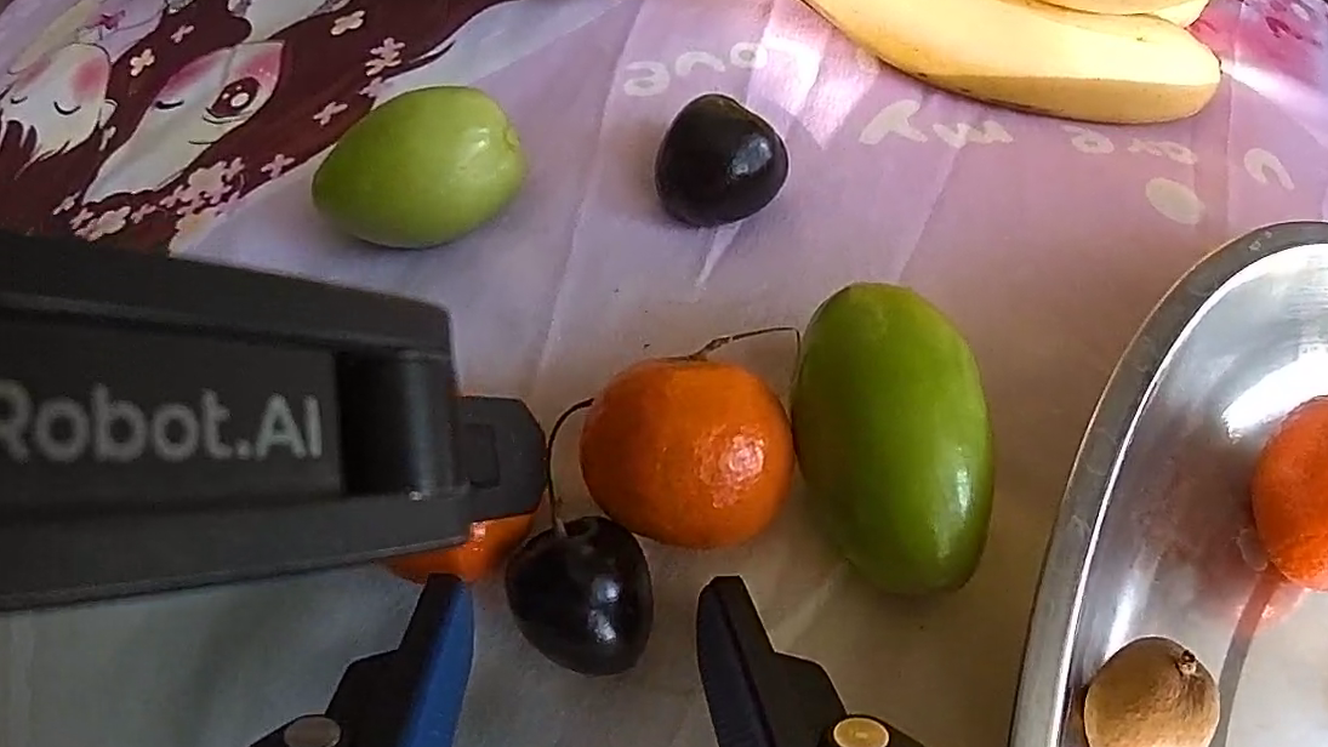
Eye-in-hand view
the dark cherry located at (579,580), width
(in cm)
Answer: 2.4 cm.
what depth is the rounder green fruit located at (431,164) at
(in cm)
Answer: 16.2 cm.
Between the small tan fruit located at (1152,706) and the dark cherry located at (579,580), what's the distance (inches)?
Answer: 4.0 in.
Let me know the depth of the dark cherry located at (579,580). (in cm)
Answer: 11.9 cm.
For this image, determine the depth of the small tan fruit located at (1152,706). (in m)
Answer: 0.086 m.
